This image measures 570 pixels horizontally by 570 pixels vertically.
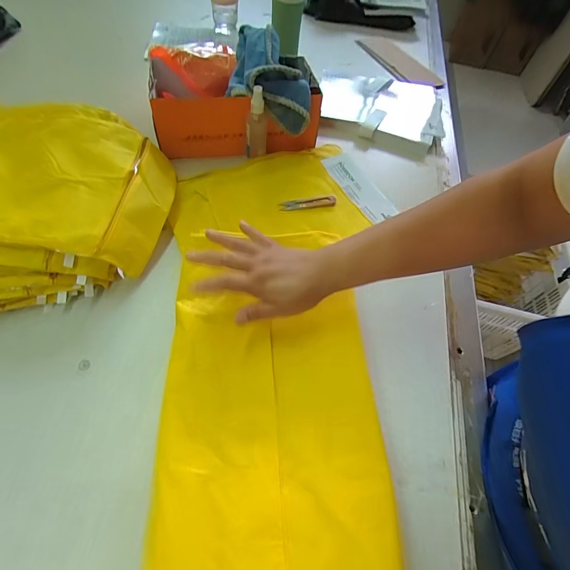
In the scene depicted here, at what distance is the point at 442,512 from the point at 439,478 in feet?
0.106

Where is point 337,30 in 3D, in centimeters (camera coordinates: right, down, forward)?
(17.4, -84.9, 114.7)

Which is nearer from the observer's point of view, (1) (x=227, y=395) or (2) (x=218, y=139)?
(1) (x=227, y=395)

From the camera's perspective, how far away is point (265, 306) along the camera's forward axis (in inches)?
14.82

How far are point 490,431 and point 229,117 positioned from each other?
1.992 feet

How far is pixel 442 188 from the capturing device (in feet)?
2.379

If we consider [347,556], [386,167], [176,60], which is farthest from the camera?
[386,167]

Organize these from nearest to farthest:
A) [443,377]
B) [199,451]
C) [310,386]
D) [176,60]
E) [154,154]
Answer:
[199,451] → [310,386] → [443,377] → [154,154] → [176,60]

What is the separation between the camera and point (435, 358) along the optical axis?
47.4cm

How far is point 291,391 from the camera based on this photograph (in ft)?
1.231

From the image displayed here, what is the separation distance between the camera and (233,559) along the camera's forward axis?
0.284 metres

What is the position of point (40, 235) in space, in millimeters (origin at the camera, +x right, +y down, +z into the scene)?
(-315, -64, 443)

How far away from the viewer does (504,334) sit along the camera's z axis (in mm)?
1301

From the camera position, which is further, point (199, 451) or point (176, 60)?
point (176, 60)

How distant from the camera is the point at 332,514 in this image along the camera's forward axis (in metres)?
0.303

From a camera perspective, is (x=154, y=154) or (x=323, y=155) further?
(x=323, y=155)

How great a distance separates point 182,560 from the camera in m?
0.285

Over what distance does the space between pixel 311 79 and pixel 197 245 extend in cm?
42.9

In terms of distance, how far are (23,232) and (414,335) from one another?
541mm

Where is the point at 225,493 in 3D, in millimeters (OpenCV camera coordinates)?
(-54, 188, 312)

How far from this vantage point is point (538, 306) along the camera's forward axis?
1.416 m

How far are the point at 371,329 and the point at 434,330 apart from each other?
0.302 ft

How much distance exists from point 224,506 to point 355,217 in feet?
1.554
